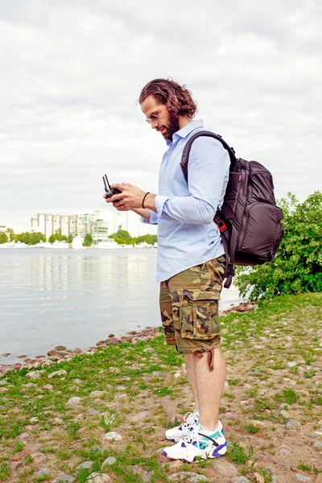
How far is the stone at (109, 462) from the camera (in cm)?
354.1
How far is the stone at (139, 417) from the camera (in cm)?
456.6
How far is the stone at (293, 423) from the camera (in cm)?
418.0
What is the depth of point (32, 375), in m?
6.875
